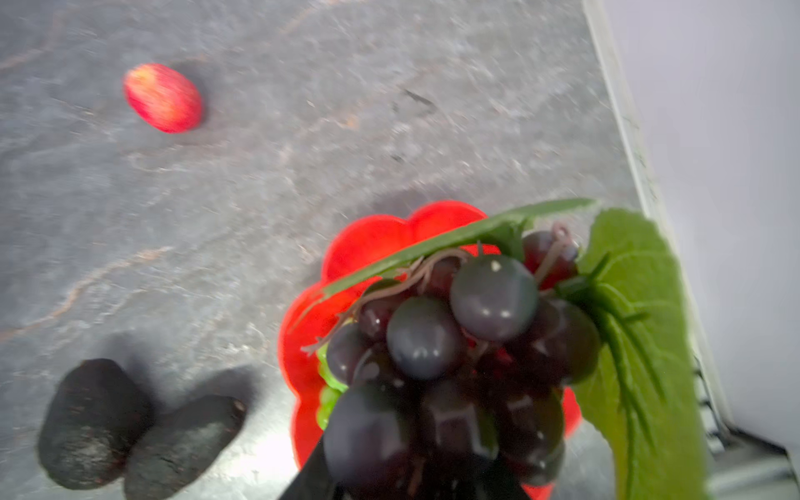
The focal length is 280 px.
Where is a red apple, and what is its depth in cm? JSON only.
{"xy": [162, 96], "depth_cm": 25.8}
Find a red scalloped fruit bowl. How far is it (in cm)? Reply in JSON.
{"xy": [379, 235], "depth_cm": 25.2}
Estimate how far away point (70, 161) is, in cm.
29.1
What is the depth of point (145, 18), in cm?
32.0
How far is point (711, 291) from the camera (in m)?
0.29
